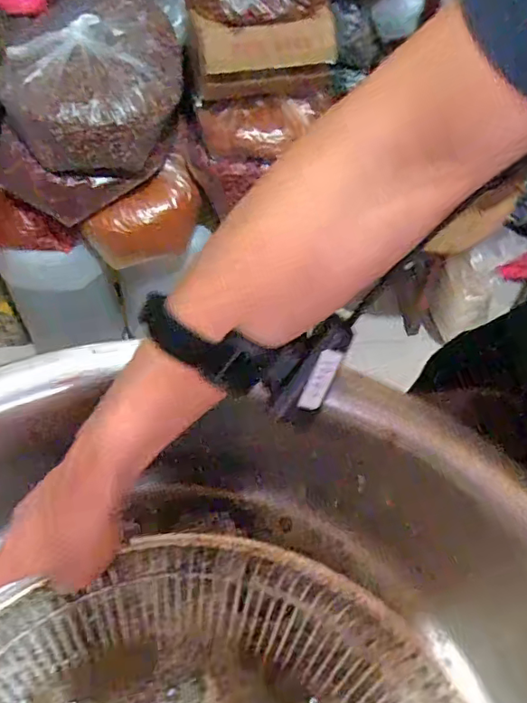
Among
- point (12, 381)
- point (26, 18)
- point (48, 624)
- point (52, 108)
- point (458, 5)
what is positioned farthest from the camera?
point (26, 18)

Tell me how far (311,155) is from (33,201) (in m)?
0.782

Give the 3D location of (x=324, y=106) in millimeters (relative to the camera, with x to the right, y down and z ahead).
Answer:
(106, -438, 958)

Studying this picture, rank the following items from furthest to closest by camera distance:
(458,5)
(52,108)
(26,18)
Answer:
1. (26,18)
2. (52,108)
3. (458,5)

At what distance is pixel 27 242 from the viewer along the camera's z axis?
3.235 ft

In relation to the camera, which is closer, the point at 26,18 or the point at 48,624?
the point at 48,624

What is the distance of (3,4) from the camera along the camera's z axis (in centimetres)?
90.9

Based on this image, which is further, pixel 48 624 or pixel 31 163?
pixel 31 163

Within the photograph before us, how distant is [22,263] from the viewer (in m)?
1.004

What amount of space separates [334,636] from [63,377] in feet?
0.938

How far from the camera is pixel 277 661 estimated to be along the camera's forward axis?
0.438m

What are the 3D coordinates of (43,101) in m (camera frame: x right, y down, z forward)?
(-0.338, -0.385, 0.802)

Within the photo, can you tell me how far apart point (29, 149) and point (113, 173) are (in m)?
0.140

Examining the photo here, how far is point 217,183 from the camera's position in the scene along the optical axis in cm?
97.8

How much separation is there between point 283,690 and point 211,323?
1.007ft

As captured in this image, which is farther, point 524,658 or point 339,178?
point 524,658

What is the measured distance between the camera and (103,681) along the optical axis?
0.415 metres

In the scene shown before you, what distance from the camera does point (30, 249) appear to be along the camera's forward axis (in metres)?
0.994

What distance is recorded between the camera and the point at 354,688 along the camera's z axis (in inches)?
17.06

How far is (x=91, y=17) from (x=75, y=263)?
0.426 m

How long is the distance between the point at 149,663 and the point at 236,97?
2.629ft

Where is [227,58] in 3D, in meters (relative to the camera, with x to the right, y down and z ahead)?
(-0.058, -0.466, 0.841)

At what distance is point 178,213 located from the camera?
3.276 feet
